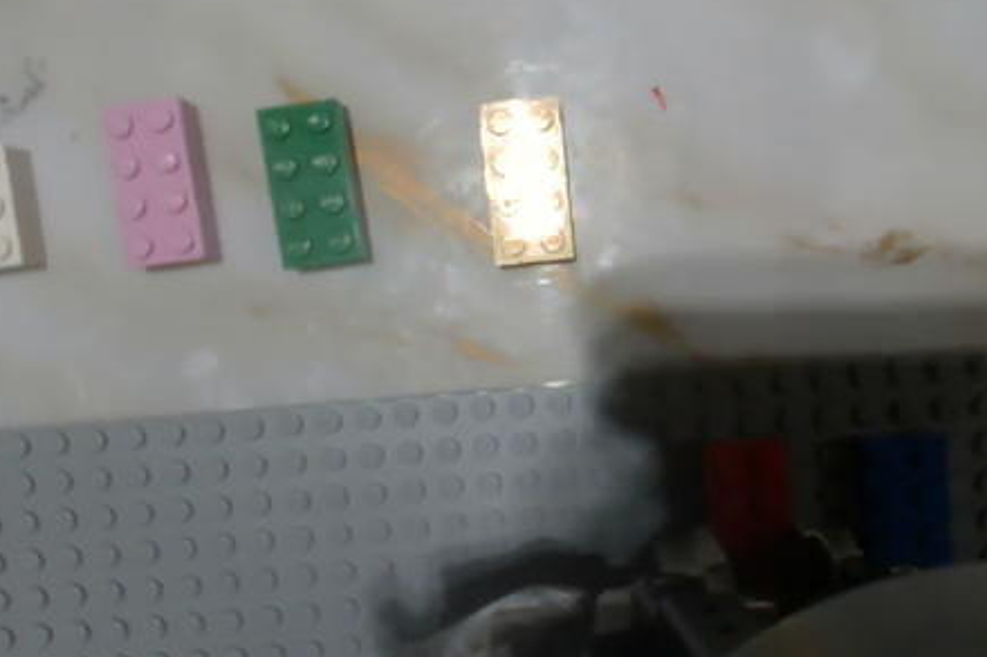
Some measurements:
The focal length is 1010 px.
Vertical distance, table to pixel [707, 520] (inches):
0
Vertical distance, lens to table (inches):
8
